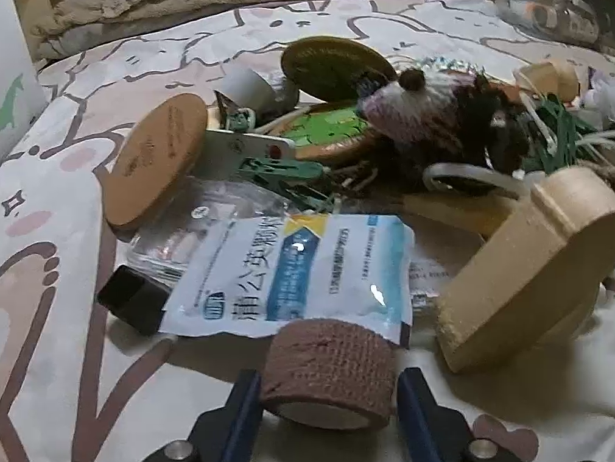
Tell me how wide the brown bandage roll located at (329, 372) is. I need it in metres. My estimate is 0.040 m.
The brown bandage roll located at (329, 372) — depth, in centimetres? I'd estimate 10.4 cm.
